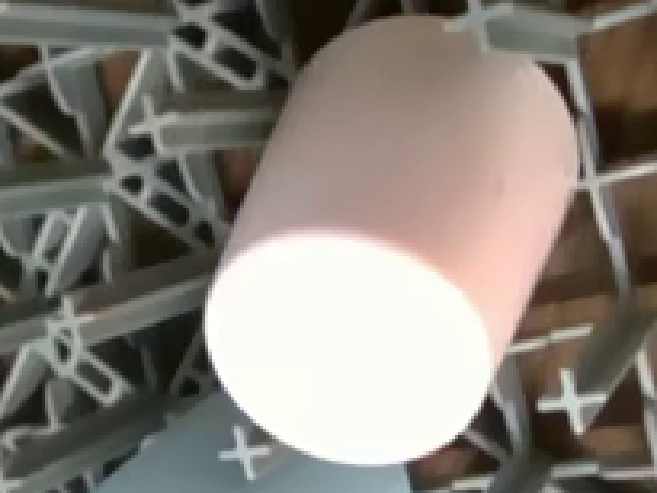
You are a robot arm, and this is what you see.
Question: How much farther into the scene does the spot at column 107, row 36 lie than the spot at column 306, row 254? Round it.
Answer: about 4 inches

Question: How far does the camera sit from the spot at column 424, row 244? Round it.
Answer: about 7 inches

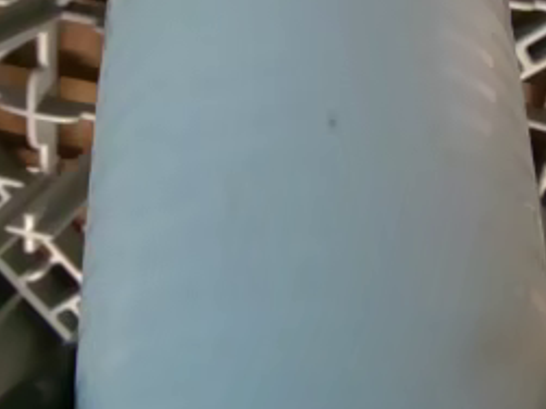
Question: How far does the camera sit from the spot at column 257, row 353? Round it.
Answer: about 3 inches

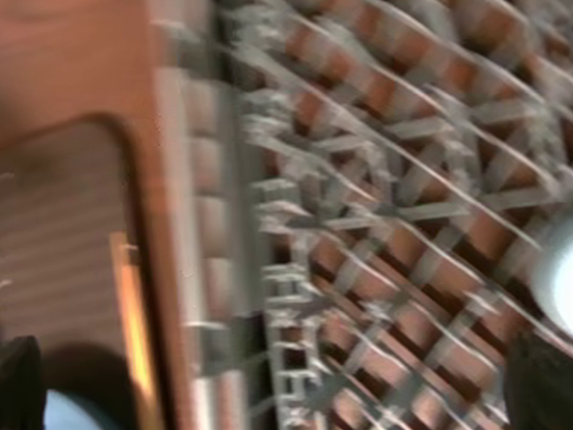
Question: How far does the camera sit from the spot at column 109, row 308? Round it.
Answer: about 19 inches

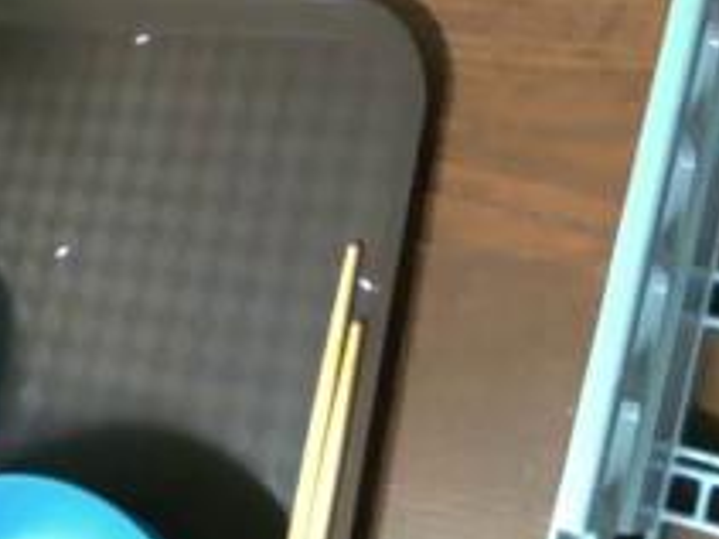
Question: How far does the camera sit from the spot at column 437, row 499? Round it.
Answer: about 16 inches

